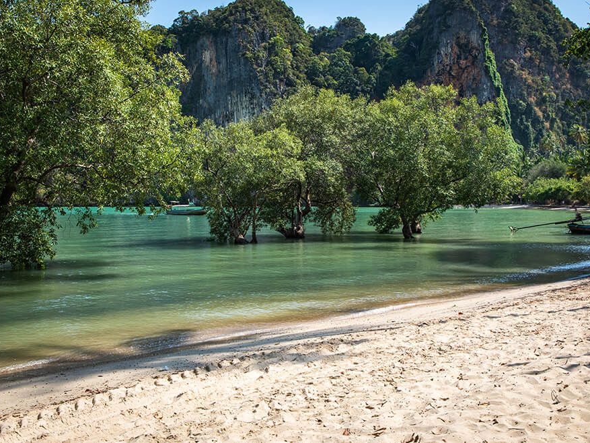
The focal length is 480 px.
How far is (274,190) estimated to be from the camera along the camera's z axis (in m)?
32.2

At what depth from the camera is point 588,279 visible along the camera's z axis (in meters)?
14.9

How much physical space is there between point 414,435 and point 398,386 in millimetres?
1217

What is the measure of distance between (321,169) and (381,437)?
28735 mm

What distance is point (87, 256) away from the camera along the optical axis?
1057 inches

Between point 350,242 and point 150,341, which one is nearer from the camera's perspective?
point 150,341

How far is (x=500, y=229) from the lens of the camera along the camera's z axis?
45.2m

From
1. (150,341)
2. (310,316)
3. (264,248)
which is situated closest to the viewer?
(150,341)

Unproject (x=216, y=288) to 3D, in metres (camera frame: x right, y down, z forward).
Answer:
(-2.63, 2.24, 15.90)

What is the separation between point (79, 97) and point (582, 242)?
96.6 feet

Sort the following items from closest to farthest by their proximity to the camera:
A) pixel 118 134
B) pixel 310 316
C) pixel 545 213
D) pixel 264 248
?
pixel 310 316
pixel 118 134
pixel 264 248
pixel 545 213

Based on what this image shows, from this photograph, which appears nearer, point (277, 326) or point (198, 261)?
point (277, 326)

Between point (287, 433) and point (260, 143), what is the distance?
26.5 meters

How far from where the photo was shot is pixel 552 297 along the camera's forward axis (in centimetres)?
1092

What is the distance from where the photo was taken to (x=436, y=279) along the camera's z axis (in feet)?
55.6

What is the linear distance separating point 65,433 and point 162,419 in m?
0.92

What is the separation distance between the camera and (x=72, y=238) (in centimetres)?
3942

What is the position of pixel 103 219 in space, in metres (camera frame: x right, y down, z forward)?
(-31.49, -0.28, 78.68)

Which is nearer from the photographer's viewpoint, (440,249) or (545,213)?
(440,249)

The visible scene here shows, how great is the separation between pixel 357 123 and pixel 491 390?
33.2 metres

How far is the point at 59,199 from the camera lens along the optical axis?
17567mm

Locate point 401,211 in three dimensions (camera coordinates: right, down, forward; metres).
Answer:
(7.37, -0.72, 32.84)

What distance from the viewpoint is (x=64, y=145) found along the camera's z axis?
14.0 m
